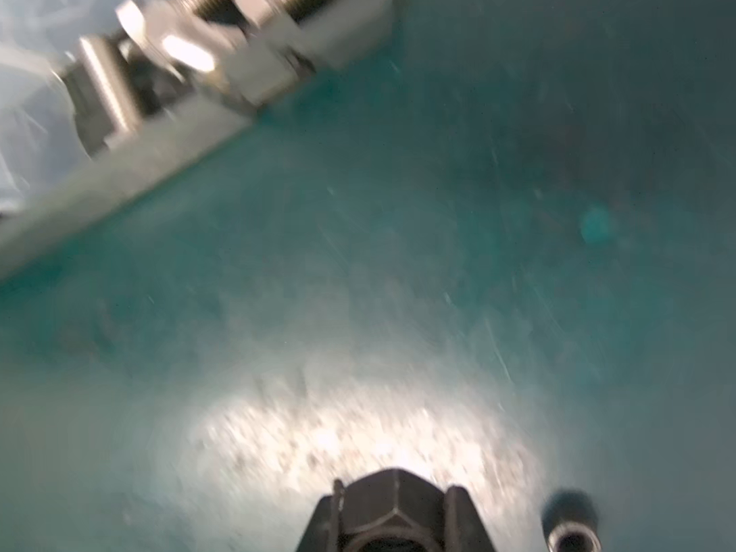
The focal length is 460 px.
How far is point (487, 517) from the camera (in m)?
0.205
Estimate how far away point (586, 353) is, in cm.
19.2
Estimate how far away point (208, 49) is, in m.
0.165
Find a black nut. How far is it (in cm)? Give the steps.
Pixel: (390, 519)
Edges: (342, 533), (443, 533)
Size in pixels = 443 − 342 = 101 px
Actual size ≈ 1.8 cm
Depth = focal length × actual size / size in pixels = 460 × 1.8 / 101 = 8.2 cm
